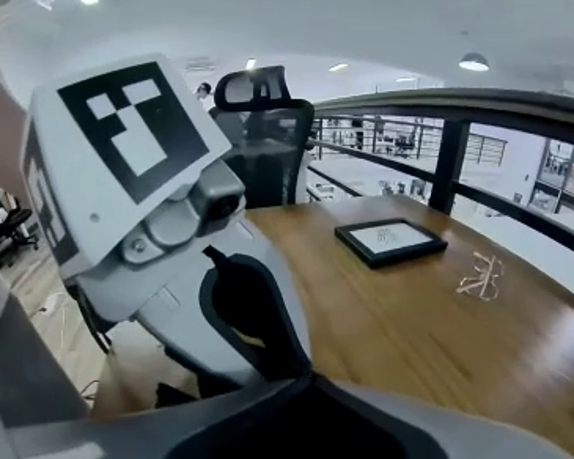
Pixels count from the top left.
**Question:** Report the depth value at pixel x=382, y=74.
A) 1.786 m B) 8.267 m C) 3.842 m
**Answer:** C) 3.842 m

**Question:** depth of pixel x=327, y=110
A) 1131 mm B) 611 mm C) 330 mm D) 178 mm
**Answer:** A) 1131 mm

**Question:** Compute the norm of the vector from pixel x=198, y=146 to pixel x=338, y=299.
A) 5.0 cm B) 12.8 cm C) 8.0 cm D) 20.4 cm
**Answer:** D) 20.4 cm

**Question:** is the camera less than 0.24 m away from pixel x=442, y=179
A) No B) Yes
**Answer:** A) No

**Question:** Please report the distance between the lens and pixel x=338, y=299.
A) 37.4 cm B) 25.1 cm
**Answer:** B) 25.1 cm

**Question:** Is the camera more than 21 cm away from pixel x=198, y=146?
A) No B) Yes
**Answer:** A) No

